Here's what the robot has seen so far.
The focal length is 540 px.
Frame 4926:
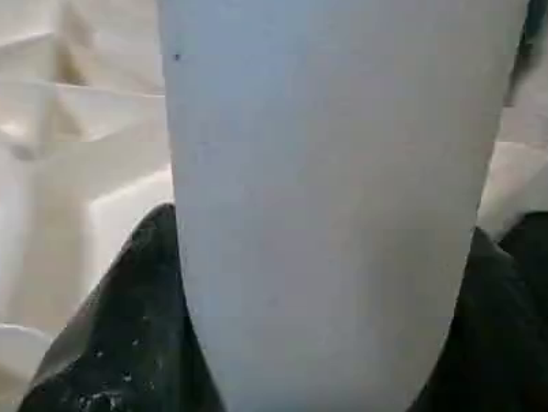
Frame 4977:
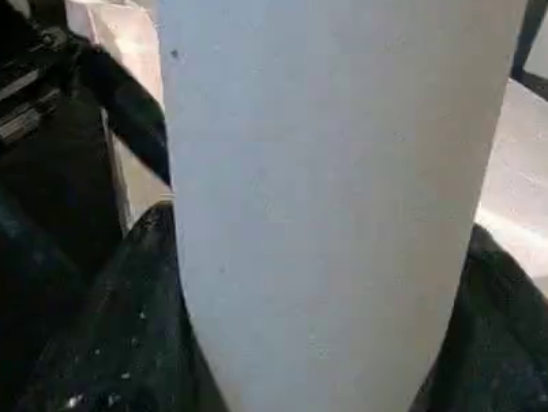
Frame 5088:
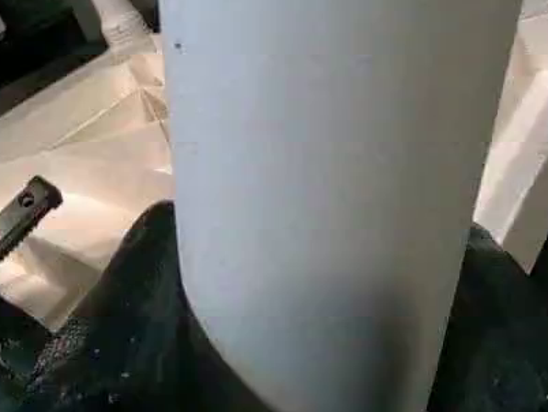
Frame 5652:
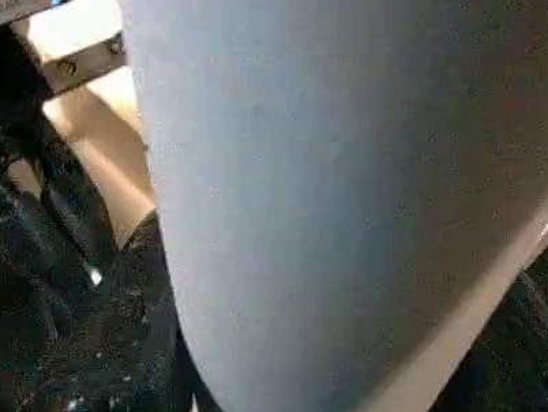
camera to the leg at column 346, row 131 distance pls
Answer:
Approximately 0.045 m.
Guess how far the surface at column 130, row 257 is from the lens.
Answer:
Close to 0.082 m.
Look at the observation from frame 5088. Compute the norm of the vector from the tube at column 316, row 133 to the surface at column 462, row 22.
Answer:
Around 0.016 m, point to point.
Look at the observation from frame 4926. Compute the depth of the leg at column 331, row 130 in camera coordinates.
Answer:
The camera is 0.050 m from the leg at column 331, row 130.
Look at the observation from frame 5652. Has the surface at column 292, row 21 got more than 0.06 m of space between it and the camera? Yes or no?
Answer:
no
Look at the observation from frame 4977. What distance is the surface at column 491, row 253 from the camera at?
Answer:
Approximately 0.077 m.
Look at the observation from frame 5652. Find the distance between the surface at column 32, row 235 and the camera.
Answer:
Maybe 0.190 m.
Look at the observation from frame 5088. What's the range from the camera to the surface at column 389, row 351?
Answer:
Looks like 0.065 m.
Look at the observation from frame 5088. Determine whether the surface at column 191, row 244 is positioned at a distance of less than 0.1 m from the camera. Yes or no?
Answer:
yes
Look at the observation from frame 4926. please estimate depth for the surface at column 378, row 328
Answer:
The depth is 0.062 m.
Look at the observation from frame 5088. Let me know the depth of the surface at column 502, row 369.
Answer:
0.063 m from the camera.
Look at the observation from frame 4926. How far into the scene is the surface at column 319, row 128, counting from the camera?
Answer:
0.050 m or so.
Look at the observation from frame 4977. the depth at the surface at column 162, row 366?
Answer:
The depth is 0.062 m.
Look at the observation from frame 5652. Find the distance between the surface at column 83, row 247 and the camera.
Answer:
Its depth is about 0.204 m.
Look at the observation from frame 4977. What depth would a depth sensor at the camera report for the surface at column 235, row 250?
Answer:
I'd estimate 0.060 m.
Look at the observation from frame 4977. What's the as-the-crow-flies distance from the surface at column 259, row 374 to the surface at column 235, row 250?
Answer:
Best guess: 0.018 m.
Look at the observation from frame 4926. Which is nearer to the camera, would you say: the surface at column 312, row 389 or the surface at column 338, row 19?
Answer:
Going with the surface at column 338, row 19.
